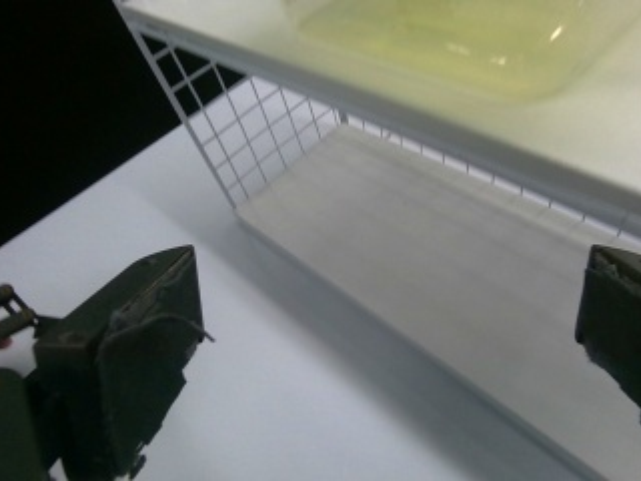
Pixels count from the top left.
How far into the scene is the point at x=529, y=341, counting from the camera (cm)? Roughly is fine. ~27 cm
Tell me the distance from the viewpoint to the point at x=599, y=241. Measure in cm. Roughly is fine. ~30 cm
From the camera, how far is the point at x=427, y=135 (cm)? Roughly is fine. ~14 cm
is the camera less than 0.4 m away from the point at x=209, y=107 no
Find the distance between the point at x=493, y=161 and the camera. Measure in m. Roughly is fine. ~0.13 m
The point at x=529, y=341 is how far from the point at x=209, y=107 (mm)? ~472 mm
